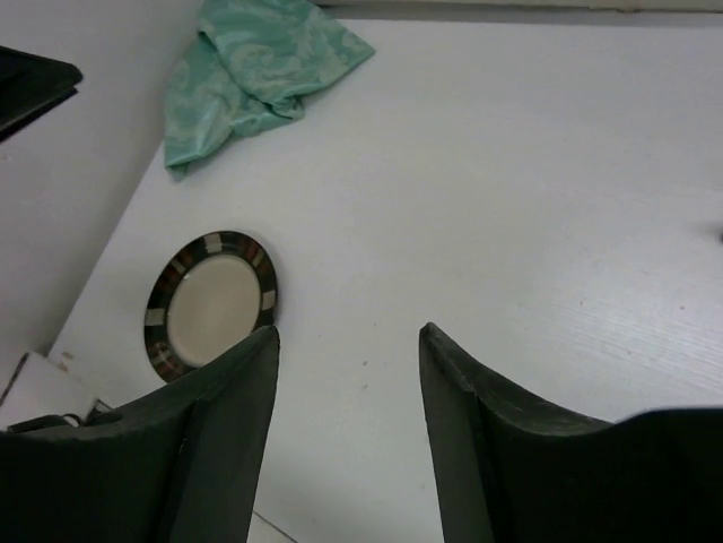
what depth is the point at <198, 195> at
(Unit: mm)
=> 712 mm
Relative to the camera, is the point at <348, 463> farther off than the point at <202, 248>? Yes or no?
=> no
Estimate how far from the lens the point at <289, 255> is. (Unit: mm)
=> 606 mm
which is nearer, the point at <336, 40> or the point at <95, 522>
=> the point at <95, 522>
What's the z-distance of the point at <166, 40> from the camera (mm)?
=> 776 mm
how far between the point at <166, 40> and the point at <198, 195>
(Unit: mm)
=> 302 mm
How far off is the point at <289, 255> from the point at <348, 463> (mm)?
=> 274 mm
